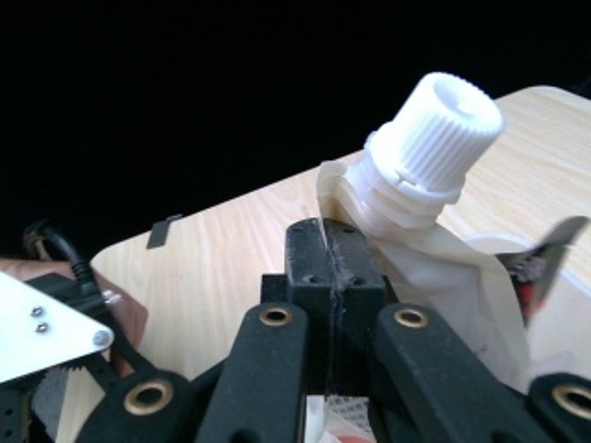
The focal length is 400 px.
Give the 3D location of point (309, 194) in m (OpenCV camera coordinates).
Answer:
(0.015, -0.030, 0.458)

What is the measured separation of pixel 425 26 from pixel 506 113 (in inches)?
24.64

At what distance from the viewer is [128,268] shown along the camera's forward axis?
1.417 ft

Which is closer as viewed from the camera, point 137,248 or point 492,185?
point 492,185

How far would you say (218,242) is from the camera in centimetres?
42.8

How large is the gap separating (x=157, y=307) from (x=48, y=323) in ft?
0.713

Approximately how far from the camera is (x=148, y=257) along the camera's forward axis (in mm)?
439

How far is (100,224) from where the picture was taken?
105.3cm

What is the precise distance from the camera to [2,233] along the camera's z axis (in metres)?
1.007

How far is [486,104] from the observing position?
0.088 metres

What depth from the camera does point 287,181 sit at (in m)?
0.488

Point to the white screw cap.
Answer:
(433, 139)

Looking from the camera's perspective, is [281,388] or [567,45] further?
[567,45]

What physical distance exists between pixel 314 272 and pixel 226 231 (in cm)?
36.8

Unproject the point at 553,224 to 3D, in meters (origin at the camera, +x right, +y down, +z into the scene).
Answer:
(0.219, 0.002, 0.348)

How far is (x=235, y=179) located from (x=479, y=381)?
1053 millimetres

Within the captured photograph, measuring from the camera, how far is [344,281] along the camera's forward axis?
76mm

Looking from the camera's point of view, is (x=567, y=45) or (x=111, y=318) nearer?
(x=111, y=318)
